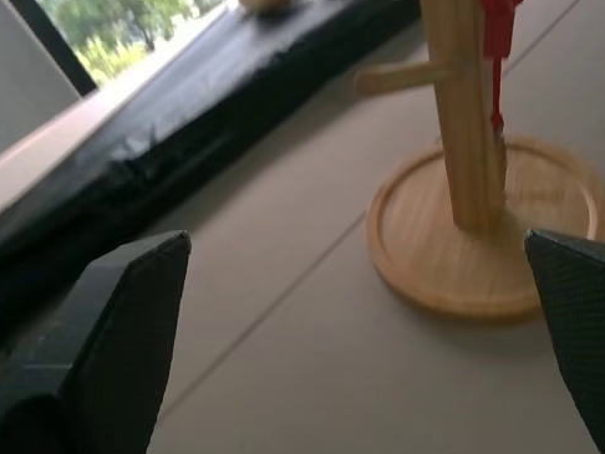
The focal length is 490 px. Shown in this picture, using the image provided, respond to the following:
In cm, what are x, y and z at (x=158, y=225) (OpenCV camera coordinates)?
(-10.8, -0.1, 37.1)

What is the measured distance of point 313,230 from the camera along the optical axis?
30.5 cm

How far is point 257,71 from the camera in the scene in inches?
16.63

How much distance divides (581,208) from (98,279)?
0.848 feet

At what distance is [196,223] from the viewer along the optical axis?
0.339 metres

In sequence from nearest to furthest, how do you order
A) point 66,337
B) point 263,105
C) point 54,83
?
point 66,337 < point 263,105 < point 54,83

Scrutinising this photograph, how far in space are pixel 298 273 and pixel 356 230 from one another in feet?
0.145

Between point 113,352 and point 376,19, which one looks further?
point 376,19

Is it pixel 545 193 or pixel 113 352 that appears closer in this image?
pixel 113 352

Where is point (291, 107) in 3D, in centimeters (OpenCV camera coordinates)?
(-0.9, -10.4, 42.8)

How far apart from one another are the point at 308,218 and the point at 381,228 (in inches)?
1.93

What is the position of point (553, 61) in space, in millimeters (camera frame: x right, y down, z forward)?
(191, -127, 366)

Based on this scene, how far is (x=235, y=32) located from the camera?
54.7 cm

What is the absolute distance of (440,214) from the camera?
0.923 ft

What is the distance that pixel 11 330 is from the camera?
350 mm

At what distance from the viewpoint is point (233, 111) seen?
1.340 feet

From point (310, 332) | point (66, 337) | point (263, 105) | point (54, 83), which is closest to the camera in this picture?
point (66, 337)

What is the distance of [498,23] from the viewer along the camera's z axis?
210 millimetres

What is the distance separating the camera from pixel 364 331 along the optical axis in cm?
25.1

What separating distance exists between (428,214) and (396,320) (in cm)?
6.9

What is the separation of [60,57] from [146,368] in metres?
0.982

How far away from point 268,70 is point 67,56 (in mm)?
656

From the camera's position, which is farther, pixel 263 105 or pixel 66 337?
pixel 263 105
